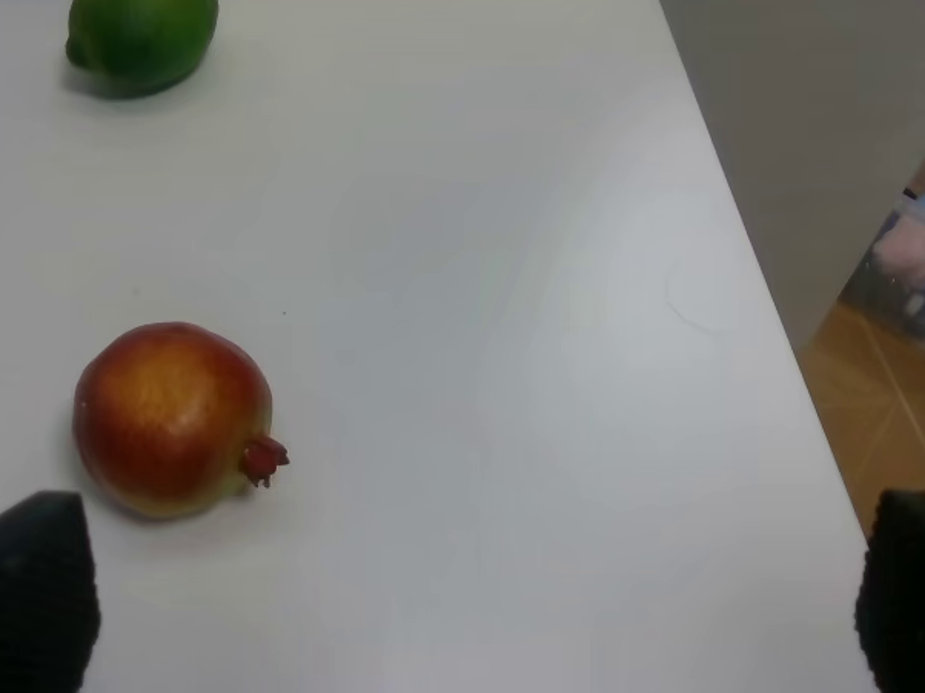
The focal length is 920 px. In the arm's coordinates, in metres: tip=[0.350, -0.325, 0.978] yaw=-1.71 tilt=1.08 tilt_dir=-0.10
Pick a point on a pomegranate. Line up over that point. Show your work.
Pomegranate: at (174, 418)
Spot straight below the gripper: below the picture
Offset right in the picture ≈ -0.119 m
Offset up in the picture ≈ 0.138 m
Picture right, in the arm's axes = (cos(yaw), sin(yaw)) = (cos(-1.71), sin(-1.71)) = (-0.139, -0.990)
Picture up, in the arm's axes = (-sin(yaw), cos(yaw)) = (0.990, -0.139)
Move = offset right × picture right + offset up × picture up = -0.119 × (-0.139, -0.990) + 0.138 × (0.990, -0.139) = (0.153, 0.099) m
Goal = tip + move = (0.350, -0.325) + (0.153, 0.099) = (0.503, -0.226) m
Distance to move = √(0.153² + 0.099²) = 0.182 m
Already lined up (within 0.02 m)? 0.182 ≥ 0.02, so no
